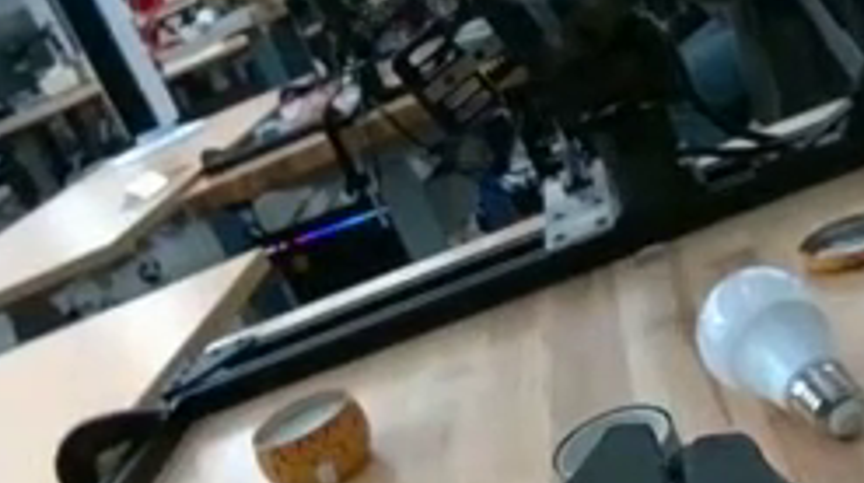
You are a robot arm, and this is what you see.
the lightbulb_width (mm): 45
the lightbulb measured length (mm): 69
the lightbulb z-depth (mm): 476
